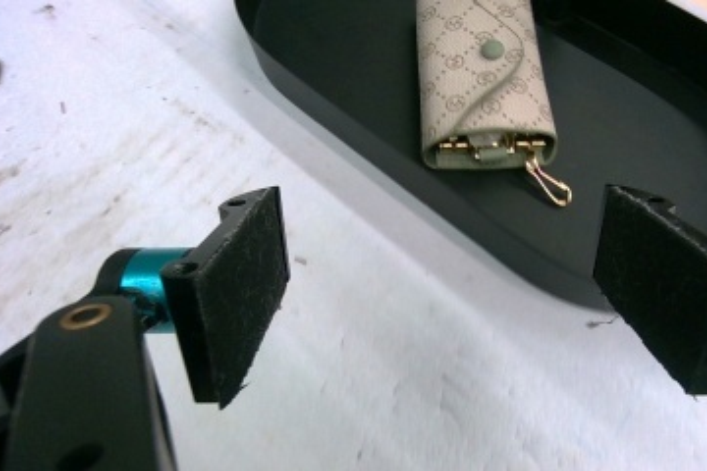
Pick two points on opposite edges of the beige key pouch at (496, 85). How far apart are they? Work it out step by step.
Real span ≈ 5.7 cm
Opposite edges: (419, 85), (544, 85)
Span in the image = 544 - 419 = 125 px
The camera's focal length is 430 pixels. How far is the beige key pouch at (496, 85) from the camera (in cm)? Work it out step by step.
Distance = focal length × real span / span in the image = 430 × 5.7 / 125 = 19.6 cm
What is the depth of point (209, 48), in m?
0.239
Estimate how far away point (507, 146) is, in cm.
19.2
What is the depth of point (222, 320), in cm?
7.6
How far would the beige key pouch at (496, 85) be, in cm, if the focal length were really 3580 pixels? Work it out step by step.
Distance = focal length × real span / span in the image = 3580 × 5.7 / 125 = 163.2 cm
